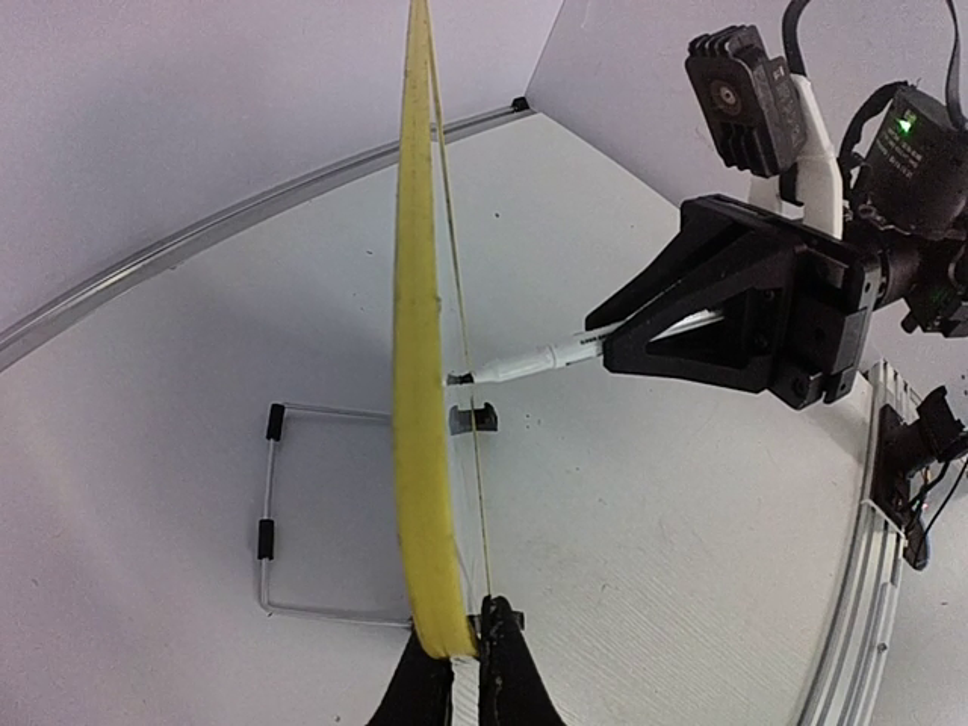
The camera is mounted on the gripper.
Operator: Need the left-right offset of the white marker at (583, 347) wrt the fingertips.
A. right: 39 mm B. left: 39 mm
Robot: A
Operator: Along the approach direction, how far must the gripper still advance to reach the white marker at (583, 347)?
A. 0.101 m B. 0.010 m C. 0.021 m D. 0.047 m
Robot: A
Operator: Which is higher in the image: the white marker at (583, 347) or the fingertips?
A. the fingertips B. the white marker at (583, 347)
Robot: B
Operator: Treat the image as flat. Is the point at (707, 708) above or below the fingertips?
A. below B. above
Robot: A
